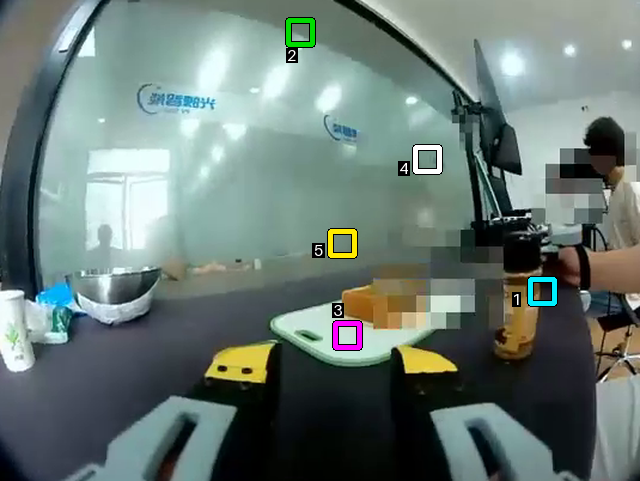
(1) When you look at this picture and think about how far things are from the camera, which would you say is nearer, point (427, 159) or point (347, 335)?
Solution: Point (347, 335).
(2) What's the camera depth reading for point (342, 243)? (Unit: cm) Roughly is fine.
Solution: I'd say 93 centimetres.
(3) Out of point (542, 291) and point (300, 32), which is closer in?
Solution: Closer: point (542, 291)
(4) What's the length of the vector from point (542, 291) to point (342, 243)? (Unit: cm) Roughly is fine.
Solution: Straight line: 71 centimetres.
